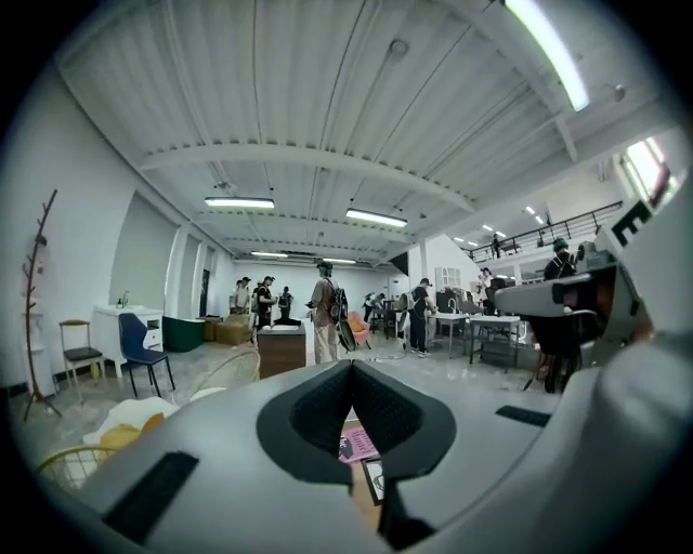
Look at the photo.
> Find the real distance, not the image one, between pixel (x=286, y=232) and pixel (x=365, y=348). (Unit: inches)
136.6
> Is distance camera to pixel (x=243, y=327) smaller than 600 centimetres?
Yes
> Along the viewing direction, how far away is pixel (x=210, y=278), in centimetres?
403.2
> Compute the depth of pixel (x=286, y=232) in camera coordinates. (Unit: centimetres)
403.0
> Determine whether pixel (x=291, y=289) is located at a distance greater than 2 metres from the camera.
Yes
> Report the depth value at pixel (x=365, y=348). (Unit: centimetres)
344.3
